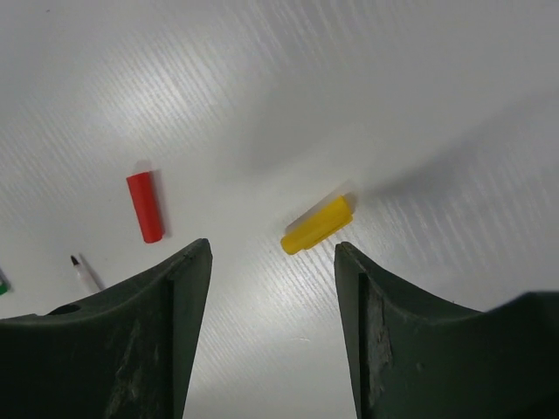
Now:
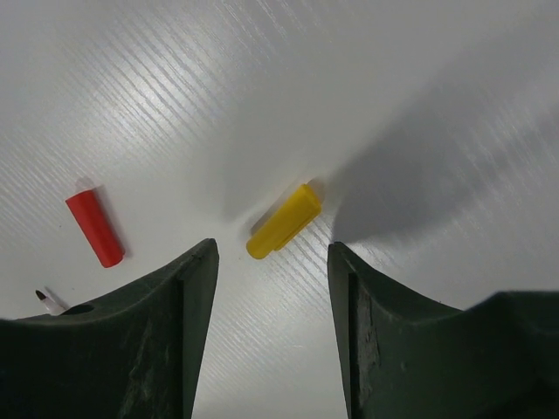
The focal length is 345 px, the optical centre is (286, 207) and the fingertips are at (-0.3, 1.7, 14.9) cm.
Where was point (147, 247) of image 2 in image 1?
[185, 230]
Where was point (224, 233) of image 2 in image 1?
[261, 227]
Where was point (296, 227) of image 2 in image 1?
[327, 232]
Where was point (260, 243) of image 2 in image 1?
[293, 241]
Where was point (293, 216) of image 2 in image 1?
[327, 223]
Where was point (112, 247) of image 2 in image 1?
[155, 225]
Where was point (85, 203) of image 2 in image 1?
[141, 183]
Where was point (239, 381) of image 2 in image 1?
[244, 367]
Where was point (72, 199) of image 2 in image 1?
[132, 177]
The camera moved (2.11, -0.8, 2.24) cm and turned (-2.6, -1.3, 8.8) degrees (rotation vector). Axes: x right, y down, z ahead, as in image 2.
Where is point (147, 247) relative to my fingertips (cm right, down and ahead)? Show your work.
In image 1: (185, 230)
Lens distortion: small
With the camera's turn undone = (185, 230) rotated by (2.6, 1.3, -8.8) degrees = (197, 229)
Disparity in x = 197 - 147 = 50 px
Pixels from centre = 197 - 286 = -89 px
Depth = (focal length * move right - pixels from centre * move ahead) / disparity = (345 * 2.11 - (-89) * 2.24) / 50 = (727.95 - (-199.36)) / 50 = 927.31 / 50 = 18.5 cm
Right of the camera = (x - centre x) * depth / focal length = (147 - 286) * 18.5 / 345 = -7.5 cm
Down from the camera = (y - centre y) * depth / focal length = (247 - 207) * 18.5 / 345 = 2.1 cm
From the fingertips = (right, down, depth) - fingertips = (-7.5, 2.1, 18.5) - (-0.3, 1.7, 14.9) = (-7.2, 0.4, 3.6) cm
Would closing now pinch that exact spot? no
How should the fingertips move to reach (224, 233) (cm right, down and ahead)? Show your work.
In image 1: (261, 227)
Lens distortion: small
With the camera's turn undone = (261, 227) rotated by (2.6, 1.3, -8.8) degrees = (271, 214)
Disparity in x = 271 - 224 = 47 px
Pixels from centre = 271 - 286 = -15 px
Depth = (focal length * move right - pixels from centre * move ahead) / disparity = (345 * 2.11 - (-15) * 2.24) / 47 = (727.95 - (-33.6)) / 47 = 761.55 / 47 = 16.2 cm
Right of the camera = (x - centre x) * depth / focal length = (224 - 286) * 16.2 / 345 = -2.9 cm
Down from the camera = (y - centre y) * depth / focal length = (233 - 207) * 16.2 / 345 = 1.2 cm
From the fingertips = (right, down, depth) - fingertips = (-2.9, 1.2, 16.2) - (-0.3, 1.7, 14.9) = (-2.6, -0.5, 1.3) cm
Would closing now pinch that exact spot? maybe
